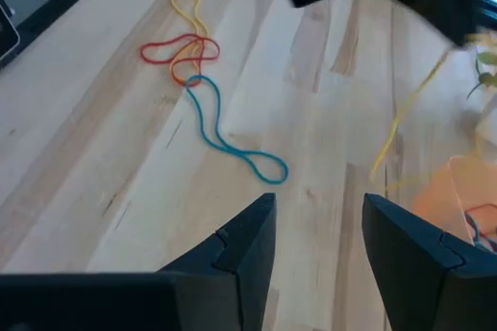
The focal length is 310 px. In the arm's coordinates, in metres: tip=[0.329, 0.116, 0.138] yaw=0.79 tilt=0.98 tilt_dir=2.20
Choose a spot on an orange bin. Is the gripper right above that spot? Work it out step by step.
Orange bin: pixel (487, 190)
Spot straight below the gripper: (262, 293)
Offset right in the picture ≈ 0.225 m
Offset up in the picture ≈ 0.105 m
Picture right, in the arm's axes = (cos(yaw), sin(yaw)) = (cos(0.79), sin(0.79)) = (0.704, 0.710)
Picture up, in the arm's axes = (-sin(yaw), cos(yaw)) = (-0.710, 0.704)
Move = offset right * picture right + offset up * picture up = 0.225 * (0.704, 0.710) + 0.105 * (-0.710, 0.704) = (0.084, 0.234) m
Target = tip + move = (0.329, 0.116) + (0.084, 0.234) = (0.413, 0.350) m
Length of the move = sqrt(0.084^2 + 0.234^2) = 0.249 m
Lined up (within 0.02 m)? 0.249 >= 0.02, so no
